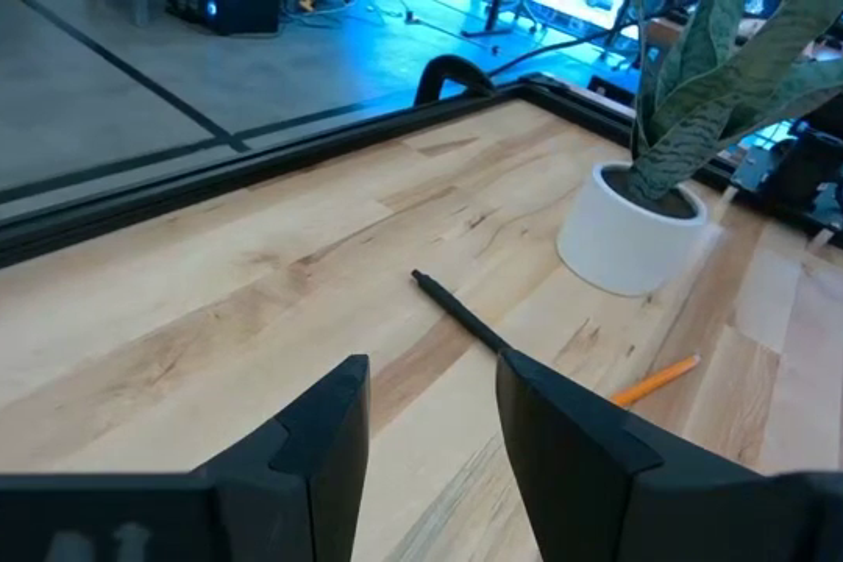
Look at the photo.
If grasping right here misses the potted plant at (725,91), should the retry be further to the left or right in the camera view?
right
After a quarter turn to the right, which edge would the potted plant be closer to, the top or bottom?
bottom
